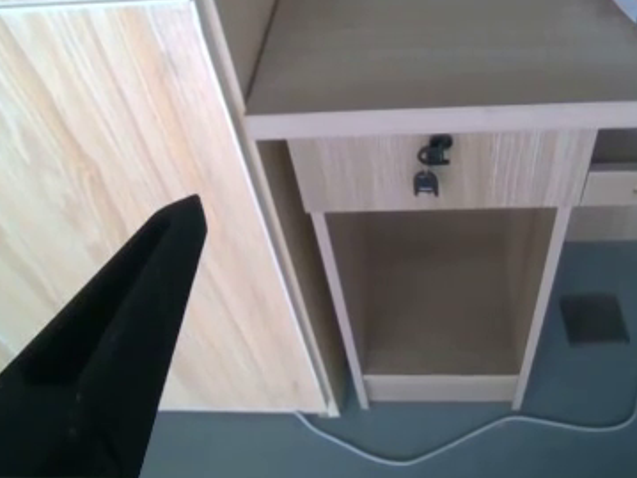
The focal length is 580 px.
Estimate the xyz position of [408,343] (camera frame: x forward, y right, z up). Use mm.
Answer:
(973, 157, -175)

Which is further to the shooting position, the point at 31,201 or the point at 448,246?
the point at 448,246

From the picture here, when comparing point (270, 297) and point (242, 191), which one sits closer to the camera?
point (242, 191)

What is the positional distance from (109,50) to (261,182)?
0.178 m

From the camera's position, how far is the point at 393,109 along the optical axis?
50.1cm

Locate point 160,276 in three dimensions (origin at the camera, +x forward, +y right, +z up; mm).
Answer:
(109, -27, -7)

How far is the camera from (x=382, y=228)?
3.655 ft

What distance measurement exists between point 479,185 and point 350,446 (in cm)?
60.9

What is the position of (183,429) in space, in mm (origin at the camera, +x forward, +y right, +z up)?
(1069, -230, -335)

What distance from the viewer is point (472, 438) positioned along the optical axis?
3.234 feet

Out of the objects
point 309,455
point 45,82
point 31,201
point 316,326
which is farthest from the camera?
point 309,455

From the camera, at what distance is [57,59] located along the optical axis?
492mm

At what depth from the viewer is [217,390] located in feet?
3.056

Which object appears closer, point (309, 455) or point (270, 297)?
point (270, 297)

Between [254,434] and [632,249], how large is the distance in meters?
0.831

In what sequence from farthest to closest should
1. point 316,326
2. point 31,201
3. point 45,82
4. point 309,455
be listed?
point 309,455 → point 316,326 → point 31,201 → point 45,82

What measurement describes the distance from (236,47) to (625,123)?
0.337 meters

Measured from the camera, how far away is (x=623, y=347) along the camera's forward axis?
3.394 feet

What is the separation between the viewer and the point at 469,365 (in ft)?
3.070

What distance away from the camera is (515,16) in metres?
0.561

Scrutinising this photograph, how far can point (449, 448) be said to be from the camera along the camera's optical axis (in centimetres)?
98.0

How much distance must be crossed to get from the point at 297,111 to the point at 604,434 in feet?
2.622

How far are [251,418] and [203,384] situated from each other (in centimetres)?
18.5
